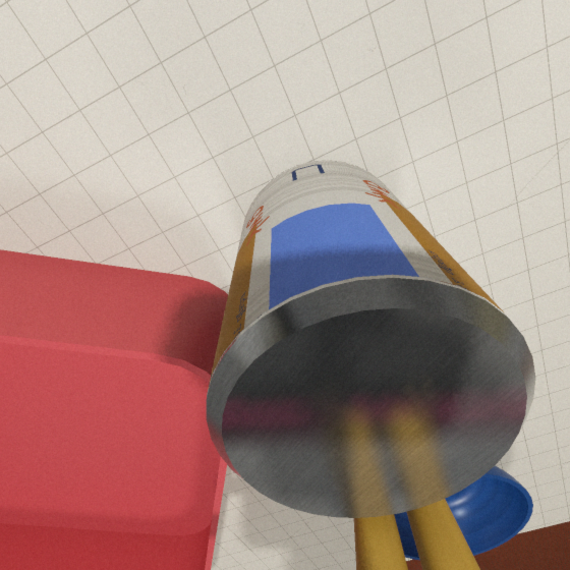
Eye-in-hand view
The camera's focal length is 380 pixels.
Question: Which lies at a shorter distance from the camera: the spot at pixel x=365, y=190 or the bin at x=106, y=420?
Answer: spot at pixel x=365, y=190

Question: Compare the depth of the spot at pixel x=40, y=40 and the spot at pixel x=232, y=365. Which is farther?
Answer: spot at pixel x=40, y=40

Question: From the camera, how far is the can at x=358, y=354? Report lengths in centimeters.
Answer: 7.2

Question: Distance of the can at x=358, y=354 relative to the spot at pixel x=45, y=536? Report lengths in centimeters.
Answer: 33.4

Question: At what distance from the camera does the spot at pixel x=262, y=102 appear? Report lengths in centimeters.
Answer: 15.0

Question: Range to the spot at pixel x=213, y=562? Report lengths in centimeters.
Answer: 32.6

